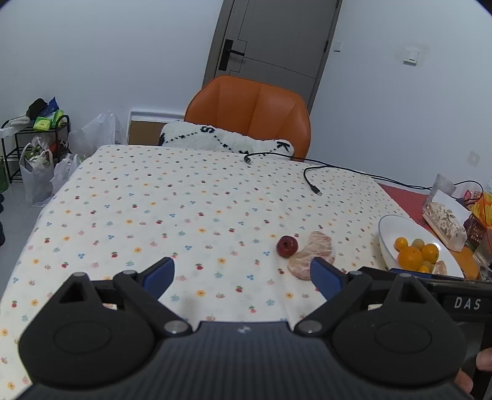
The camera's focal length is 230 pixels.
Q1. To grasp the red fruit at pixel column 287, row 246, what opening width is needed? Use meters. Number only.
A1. 0.027

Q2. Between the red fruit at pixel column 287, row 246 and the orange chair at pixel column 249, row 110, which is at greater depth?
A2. orange chair

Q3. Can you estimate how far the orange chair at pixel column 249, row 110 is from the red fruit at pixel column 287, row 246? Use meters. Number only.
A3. 0.729

